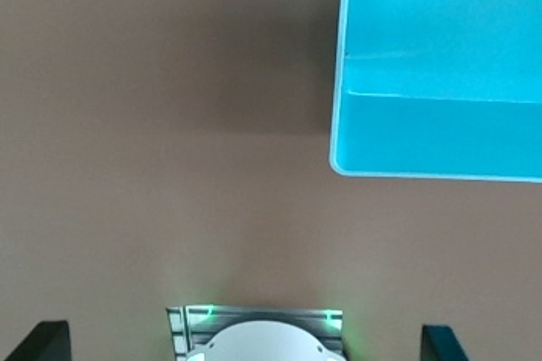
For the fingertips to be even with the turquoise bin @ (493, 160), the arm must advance 0.273 m.
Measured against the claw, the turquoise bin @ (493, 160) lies right.
